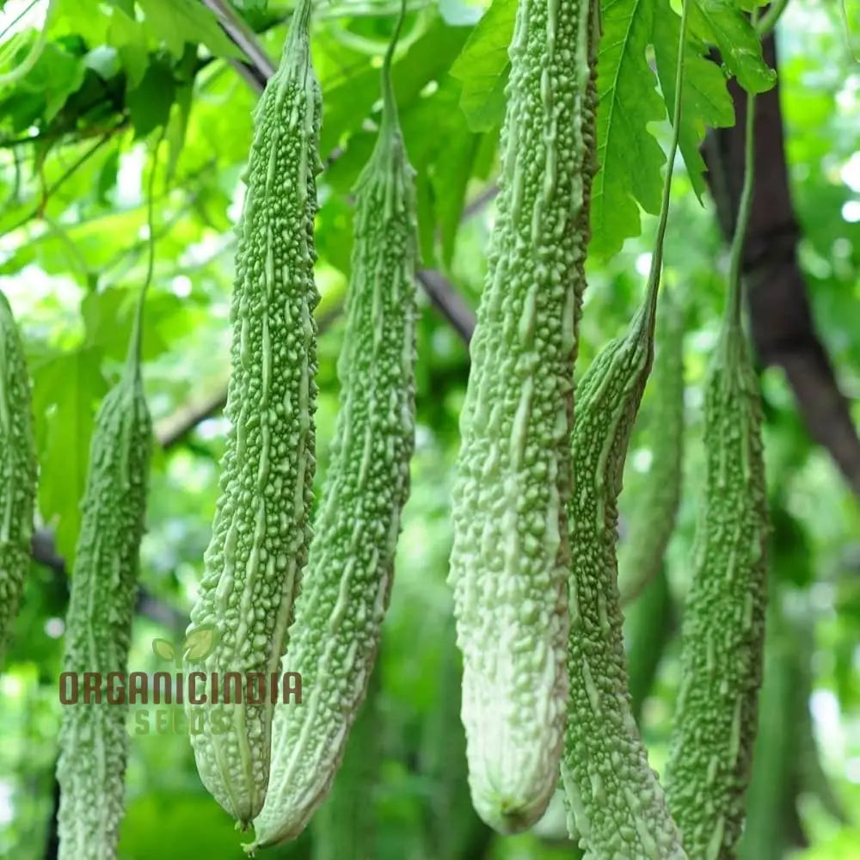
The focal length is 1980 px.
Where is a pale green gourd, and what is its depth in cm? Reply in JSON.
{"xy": [354, 494], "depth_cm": 86.1}
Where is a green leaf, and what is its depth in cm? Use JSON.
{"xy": [65, 437], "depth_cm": 113.1}
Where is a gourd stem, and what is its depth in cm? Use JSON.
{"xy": [741, 211], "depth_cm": 94.0}
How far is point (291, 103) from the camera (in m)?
0.83
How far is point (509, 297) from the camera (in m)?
0.76
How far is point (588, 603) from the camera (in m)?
0.80
